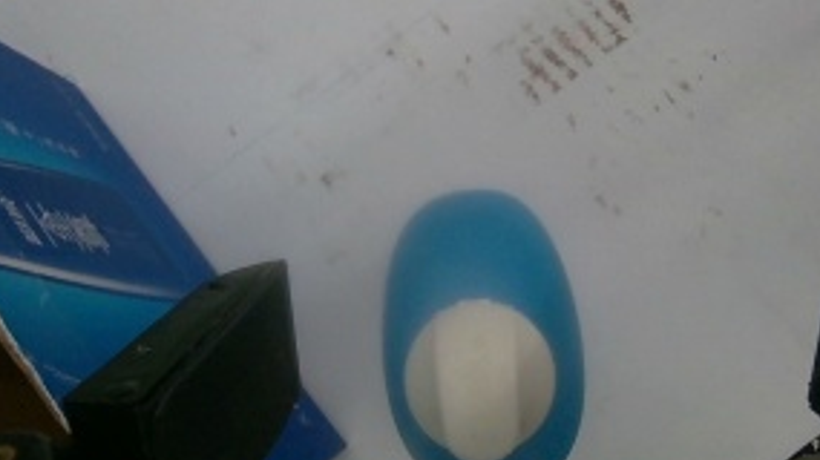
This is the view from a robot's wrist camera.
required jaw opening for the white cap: 32 mm
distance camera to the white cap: 127 mm
